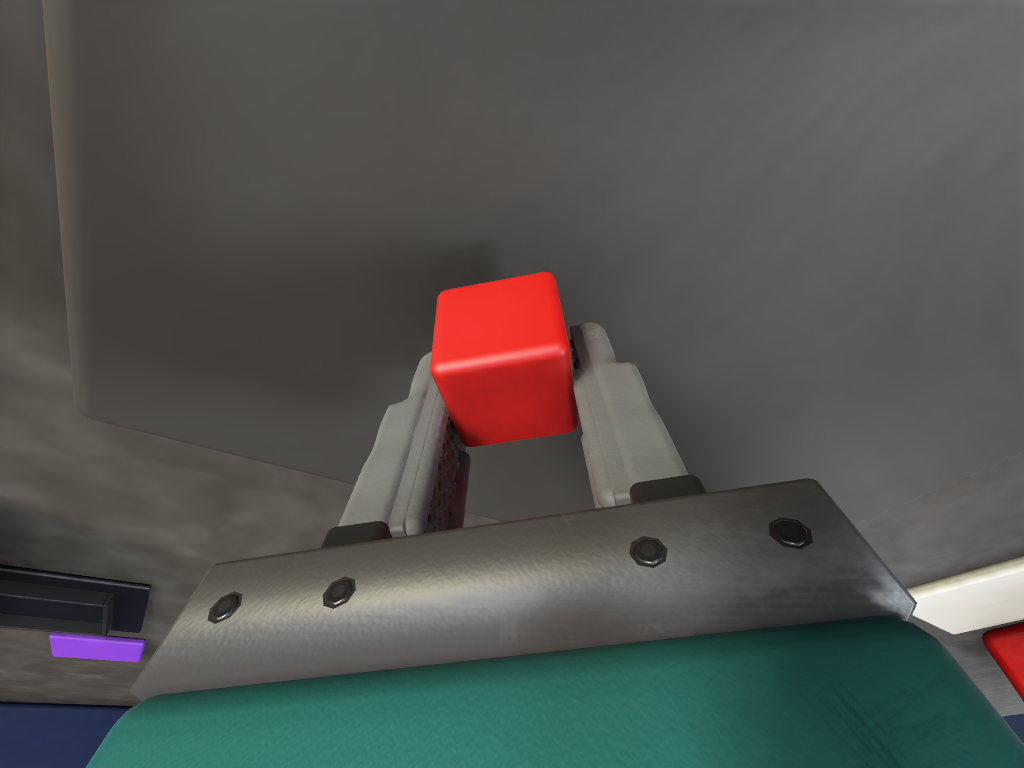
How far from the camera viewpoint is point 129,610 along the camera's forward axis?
1.560ft

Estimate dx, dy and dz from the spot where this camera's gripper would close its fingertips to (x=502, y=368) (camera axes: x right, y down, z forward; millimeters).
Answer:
(-4, 0, -46)

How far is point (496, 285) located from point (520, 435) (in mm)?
43

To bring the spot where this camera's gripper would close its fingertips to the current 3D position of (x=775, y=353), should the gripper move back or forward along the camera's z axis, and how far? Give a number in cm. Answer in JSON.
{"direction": "forward", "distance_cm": 4.4}

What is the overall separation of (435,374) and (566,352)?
32mm

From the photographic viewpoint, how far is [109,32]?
10.8cm

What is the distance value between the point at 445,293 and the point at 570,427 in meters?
0.053

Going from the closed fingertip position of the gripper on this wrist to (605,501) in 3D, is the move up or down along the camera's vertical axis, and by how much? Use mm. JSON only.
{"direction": "down", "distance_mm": 26}

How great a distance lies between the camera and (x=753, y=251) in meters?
0.160

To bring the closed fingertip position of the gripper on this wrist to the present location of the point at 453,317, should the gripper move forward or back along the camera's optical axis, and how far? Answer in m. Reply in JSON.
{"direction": "back", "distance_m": 0.034}

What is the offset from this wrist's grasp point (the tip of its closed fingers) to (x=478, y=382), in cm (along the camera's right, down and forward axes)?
(-1.0, 0.3, -4.3)

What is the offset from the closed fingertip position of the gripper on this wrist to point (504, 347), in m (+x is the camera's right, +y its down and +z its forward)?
(-0.004, -0.005, -0.046)

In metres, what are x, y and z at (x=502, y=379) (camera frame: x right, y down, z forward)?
(-0.002, -0.001, 0.110)

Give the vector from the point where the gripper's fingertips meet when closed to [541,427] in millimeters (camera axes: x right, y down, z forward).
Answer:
(7, 16, -28)

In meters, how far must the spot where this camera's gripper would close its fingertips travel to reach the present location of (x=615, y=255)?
0.055

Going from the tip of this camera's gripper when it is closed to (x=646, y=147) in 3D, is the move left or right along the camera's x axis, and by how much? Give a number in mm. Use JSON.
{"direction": "right", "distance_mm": 38}

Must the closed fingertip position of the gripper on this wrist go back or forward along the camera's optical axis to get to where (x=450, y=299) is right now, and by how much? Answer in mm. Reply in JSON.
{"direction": "back", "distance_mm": 28}

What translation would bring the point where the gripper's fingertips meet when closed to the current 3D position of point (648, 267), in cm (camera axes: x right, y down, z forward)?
(4.8, -3.9, 0.9)

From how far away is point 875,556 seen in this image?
0.170 ft

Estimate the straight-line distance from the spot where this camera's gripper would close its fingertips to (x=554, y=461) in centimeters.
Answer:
11.1
